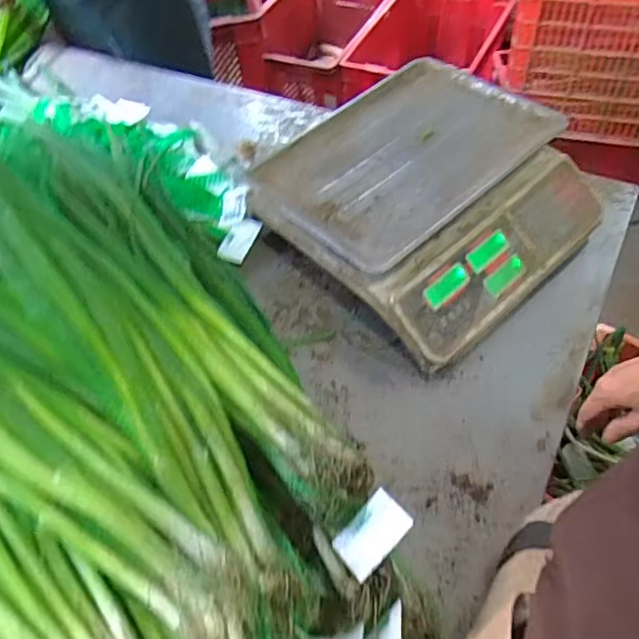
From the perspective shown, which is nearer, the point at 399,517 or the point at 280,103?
the point at 399,517

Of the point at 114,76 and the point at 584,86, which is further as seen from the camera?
the point at 584,86

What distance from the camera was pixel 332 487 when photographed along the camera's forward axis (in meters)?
0.46

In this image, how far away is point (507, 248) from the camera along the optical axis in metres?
0.68

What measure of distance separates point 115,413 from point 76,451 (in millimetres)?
51

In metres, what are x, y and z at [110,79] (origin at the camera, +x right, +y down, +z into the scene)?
(-0.394, -0.453, 1.099)

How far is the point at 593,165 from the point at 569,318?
111.1cm

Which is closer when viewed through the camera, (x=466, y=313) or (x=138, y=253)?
(x=138, y=253)

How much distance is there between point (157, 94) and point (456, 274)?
0.73 metres

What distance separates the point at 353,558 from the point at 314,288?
37.7 cm

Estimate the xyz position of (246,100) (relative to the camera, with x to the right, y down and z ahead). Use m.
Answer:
(-0.125, -0.375, 0.998)

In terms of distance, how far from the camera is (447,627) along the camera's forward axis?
0.50m

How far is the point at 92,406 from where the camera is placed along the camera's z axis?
47.8 centimetres

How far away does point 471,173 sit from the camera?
0.70 metres

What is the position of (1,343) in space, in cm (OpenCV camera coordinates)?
(-25.9, 2.0, 47.4)

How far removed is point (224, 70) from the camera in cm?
171.1

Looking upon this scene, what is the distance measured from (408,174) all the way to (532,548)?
1.433 feet

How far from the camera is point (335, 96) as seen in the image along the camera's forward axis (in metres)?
2.07

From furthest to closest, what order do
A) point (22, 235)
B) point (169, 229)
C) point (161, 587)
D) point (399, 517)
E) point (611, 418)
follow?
point (169, 229) → point (611, 418) → point (22, 235) → point (399, 517) → point (161, 587)

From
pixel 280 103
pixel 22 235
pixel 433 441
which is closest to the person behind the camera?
pixel 22 235

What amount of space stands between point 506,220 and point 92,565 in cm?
54.9

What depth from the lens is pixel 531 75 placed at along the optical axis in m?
1.56

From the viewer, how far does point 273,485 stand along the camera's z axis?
0.51 metres
